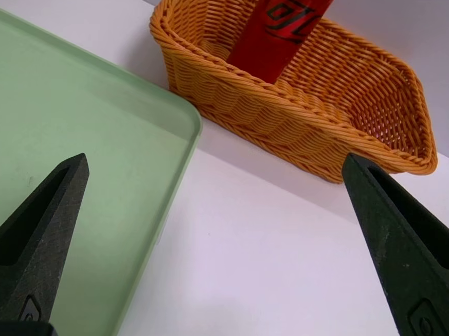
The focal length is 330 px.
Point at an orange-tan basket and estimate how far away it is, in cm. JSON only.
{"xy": [343, 106], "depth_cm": 43.8}
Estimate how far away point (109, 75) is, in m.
0.351
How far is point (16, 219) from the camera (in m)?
0.084
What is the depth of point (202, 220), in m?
0.293
